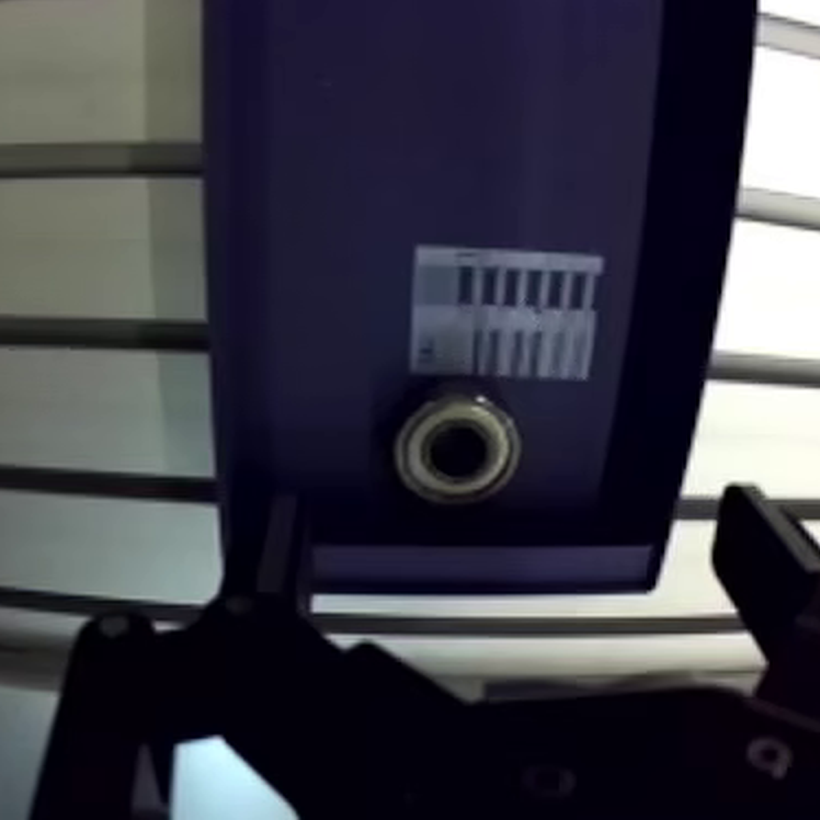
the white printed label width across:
35 millimetres
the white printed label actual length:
50 millimetres
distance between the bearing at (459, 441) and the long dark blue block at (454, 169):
74 millimetres
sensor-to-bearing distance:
232 millimetres
